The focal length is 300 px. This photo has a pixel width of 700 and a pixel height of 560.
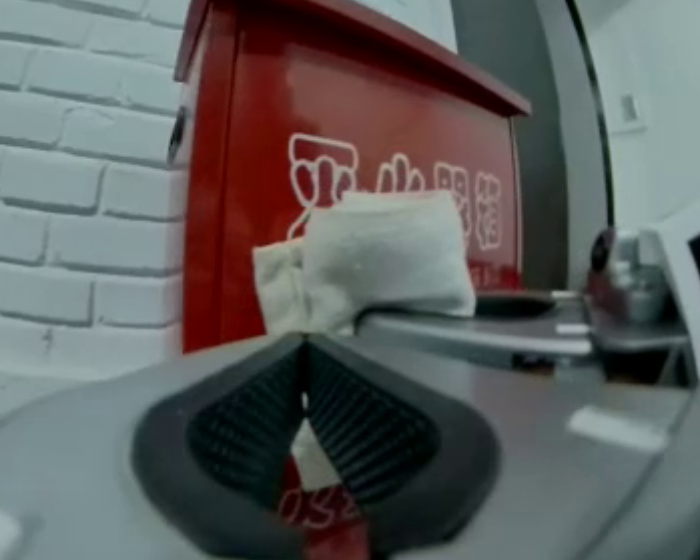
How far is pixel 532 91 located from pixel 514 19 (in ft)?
0.54

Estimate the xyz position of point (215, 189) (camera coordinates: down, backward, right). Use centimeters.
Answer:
(-4.1, -12.9, -6.3)

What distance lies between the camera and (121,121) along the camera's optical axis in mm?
246

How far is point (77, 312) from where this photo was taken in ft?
0.87

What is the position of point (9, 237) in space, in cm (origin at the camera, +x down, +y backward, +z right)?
(-1.5, -20.1, -35.6)

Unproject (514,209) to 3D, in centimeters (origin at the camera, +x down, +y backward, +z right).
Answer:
(-6.6, -31.0, 17.8)

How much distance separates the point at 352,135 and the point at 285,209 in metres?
0.07

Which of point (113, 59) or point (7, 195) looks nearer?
point (7, 195)

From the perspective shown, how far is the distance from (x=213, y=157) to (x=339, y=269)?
8.0 centimetres

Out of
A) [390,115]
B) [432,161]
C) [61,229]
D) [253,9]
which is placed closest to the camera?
[253,9]

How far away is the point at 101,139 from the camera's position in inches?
9.38

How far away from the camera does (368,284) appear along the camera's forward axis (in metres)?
0.14

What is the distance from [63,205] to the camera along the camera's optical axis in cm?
23.2

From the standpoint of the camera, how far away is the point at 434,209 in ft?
0.43

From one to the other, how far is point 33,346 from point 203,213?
32.3 centimetres

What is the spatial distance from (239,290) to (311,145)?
0.09m

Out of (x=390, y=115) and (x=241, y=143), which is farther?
(x=390, y=115)

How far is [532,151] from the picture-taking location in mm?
471

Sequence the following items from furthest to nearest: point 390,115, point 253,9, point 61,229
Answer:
point 61,229 > point 390,115 > point 253,9

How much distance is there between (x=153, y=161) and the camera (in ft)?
0.92

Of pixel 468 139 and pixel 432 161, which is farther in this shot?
pixel 468 139

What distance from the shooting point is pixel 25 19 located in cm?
13.2

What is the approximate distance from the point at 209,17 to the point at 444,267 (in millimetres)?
174
